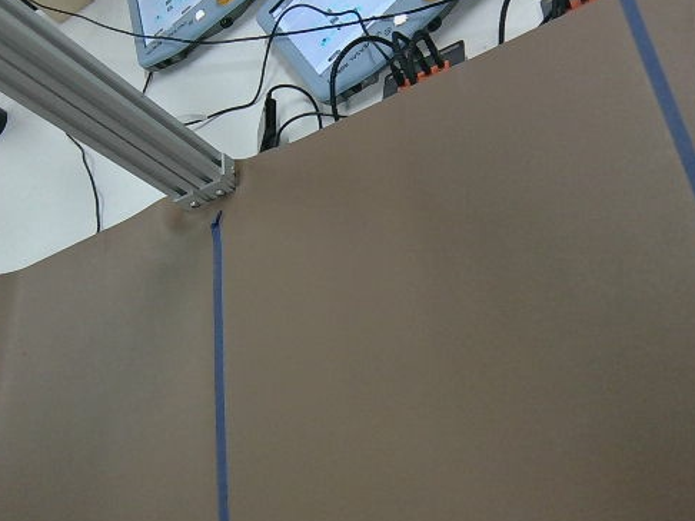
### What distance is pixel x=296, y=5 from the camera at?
about 32.5 inches

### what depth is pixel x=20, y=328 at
about 29.5 inches

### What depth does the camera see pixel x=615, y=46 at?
about 19.4 inches

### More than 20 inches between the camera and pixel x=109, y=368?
yes

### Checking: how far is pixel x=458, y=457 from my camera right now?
about 17.3 inches

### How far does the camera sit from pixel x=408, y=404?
about 18.6 inches

